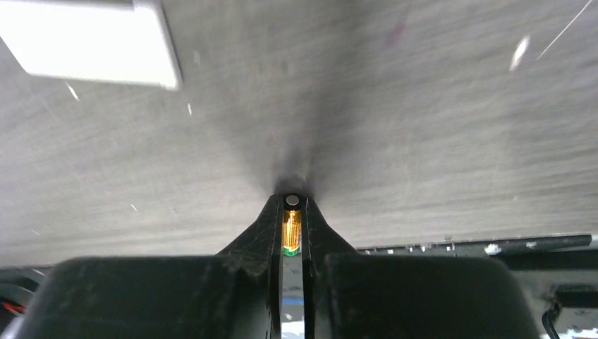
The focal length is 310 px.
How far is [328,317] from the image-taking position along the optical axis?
0.03 m

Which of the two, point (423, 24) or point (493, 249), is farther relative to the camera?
point (493, 249)

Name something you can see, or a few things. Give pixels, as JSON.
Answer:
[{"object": "slim orange battery", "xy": [293, 228]}]

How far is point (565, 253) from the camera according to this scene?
0.476 feet

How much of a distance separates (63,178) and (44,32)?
0.10 metres

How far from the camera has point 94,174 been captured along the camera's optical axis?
16.1 centimetres

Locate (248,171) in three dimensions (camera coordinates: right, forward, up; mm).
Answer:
(-24, 139, 0)

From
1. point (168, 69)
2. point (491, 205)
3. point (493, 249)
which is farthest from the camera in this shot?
point (493, 249)

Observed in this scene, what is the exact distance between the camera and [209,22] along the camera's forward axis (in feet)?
0.30

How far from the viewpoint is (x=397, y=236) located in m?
0.16

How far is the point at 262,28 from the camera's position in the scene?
0.09m

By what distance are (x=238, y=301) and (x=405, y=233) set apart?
134 millimetres

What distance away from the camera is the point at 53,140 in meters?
0.15

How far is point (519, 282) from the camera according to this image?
15.3 centimetres

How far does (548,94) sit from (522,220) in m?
0.07

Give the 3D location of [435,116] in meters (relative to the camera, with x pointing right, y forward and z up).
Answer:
(0.046, 0.103, 0.018)

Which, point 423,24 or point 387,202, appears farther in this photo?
point 387,202

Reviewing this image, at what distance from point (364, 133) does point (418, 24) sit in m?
0.04
